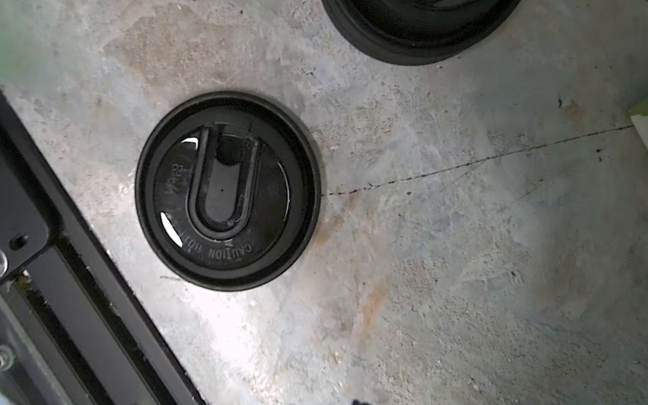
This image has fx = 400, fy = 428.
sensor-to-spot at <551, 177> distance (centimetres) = 20.8
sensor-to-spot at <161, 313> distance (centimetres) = 19.6
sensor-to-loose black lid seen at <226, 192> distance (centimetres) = 17.2
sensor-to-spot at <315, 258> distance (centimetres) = 20.1
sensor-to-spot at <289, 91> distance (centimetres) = 19.2
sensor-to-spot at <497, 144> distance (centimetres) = 20.4
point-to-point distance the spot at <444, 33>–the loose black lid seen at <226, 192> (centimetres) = 10.8
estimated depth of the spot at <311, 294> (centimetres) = 20.3
